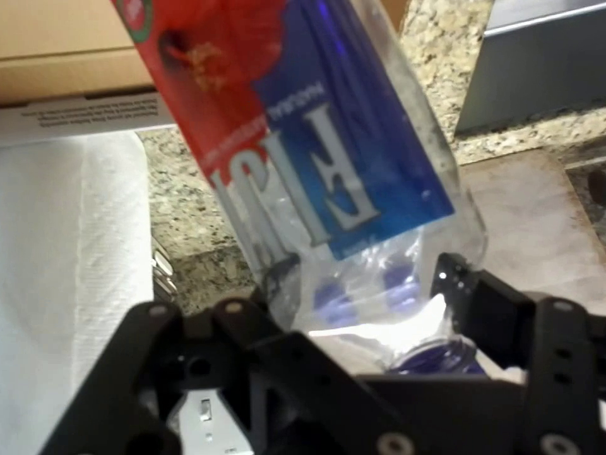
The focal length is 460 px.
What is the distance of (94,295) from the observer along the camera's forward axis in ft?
0.98

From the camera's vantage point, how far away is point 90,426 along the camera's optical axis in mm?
79

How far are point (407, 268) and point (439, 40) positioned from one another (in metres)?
0.32

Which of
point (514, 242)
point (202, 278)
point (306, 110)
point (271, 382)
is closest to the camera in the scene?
point (271, 382)

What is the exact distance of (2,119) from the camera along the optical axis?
0.34m

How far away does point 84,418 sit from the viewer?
0.08 m

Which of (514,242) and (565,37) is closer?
(565,37)

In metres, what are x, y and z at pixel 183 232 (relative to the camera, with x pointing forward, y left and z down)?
(0.580, 0.152, 0.006)

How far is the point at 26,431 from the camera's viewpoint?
0.815 feet

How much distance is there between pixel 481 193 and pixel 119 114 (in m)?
0.42

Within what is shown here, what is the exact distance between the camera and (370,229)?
123 millimetres

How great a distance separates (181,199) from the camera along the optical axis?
51.6cm

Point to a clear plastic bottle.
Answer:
(318, 139)

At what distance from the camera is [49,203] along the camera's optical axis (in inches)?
12.65

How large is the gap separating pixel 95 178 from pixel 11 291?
10.0 cm

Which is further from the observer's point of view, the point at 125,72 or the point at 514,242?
the point at 514,242

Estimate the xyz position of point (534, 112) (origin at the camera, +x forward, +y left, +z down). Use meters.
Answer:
(0.514, -0.251, -0.124)

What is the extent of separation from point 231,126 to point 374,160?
0.04 meters
